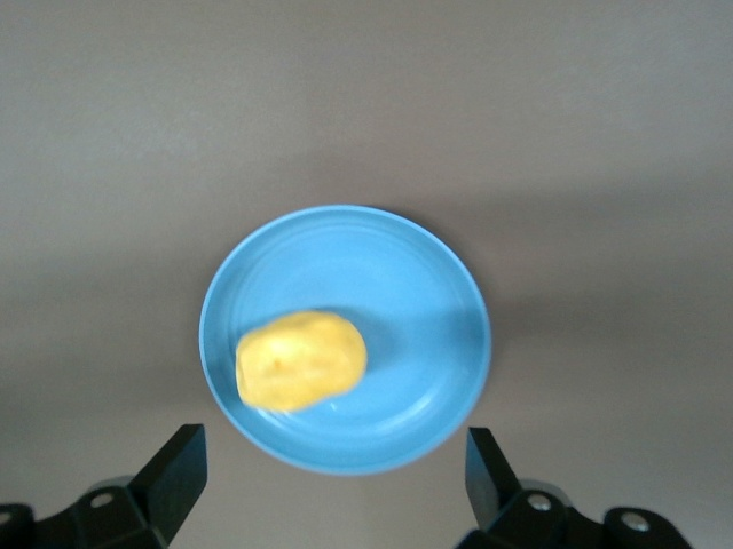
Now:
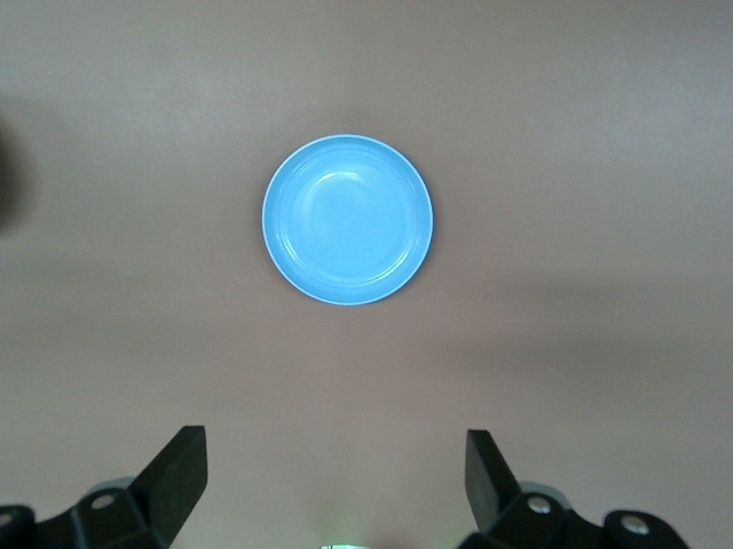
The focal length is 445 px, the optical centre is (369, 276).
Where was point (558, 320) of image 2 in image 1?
[708, 435]
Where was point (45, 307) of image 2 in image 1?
out of view
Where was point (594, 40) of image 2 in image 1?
out of view
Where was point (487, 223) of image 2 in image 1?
[574, 306]
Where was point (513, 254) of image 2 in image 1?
[624, 346]
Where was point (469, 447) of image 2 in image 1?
on the gripper
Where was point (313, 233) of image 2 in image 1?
hidden
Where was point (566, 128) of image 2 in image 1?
[696, 128]
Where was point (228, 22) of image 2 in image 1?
[80, 47]
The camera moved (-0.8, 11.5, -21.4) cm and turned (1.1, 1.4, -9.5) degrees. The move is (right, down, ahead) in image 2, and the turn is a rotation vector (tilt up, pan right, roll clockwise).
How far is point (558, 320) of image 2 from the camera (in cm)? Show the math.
Same point in image 1: (708, 435)
Lens distortion: small
With the camera's turn undone = (708, 435) rotated by (-1.1, -1.4, 9.5) degrees = (663, 494)
Parallax in y = 494 − 320 = 174 px
Pixels from centre = 494 − 276 = 218 px
Depth = (focal length × move down − pixels from centre × move ahead) ÷ parallax = (445 × 11.5 − 218 × (-21.4)) ÷ 174 = (5117.5 − (-4665.2)) ÷ 174 = 9782.7 ÷ 174 = 56.2 cm
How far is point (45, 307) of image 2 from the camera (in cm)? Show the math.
Same point in image 1: out of view, so can't triangulate
Depth ≈ 58.4 cm
